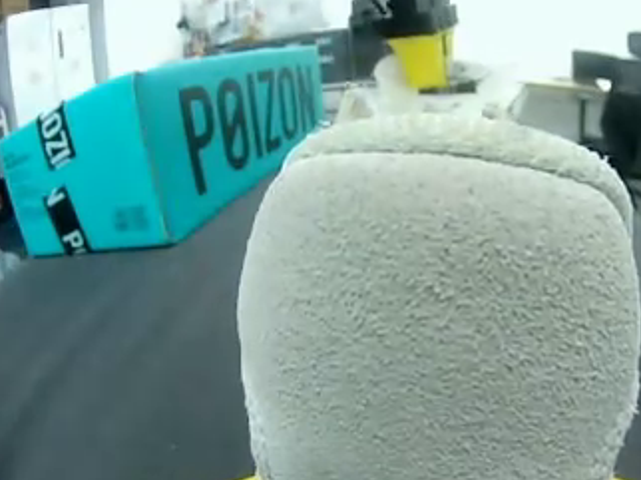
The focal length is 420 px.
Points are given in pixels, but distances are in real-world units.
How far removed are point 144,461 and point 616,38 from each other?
3364 mm

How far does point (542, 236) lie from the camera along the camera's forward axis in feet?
0.169

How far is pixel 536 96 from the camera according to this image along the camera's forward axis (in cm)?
263.0

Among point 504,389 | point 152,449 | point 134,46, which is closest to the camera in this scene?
point 504,389

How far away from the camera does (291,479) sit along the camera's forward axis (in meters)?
0.060

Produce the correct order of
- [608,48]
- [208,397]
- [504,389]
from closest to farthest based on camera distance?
[504,389], [208,397], [608,48]

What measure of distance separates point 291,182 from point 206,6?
3.784 metres

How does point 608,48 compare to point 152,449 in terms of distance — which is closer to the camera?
point 152,449

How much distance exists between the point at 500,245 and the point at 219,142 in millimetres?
406

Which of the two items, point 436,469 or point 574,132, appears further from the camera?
point 574,132

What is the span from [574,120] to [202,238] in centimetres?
303.4

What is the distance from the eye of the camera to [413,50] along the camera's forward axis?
0.200 meters

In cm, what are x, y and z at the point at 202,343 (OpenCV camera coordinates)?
(-6.7, 5.3, 22.2)

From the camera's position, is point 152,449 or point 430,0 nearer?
point 152,449

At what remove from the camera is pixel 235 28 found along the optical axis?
10.181 ft

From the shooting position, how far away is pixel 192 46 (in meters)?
3.296

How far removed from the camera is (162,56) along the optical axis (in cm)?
337.7

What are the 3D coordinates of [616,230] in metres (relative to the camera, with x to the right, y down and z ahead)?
(0.042, -0.003, 0.050)

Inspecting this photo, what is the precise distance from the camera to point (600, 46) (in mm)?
2316

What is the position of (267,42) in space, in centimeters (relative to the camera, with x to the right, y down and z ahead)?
(-44.9, -139.8, 276.7)

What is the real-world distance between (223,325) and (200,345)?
0.75 inches

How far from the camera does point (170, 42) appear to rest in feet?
10.899

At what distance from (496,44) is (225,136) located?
9.164 feet
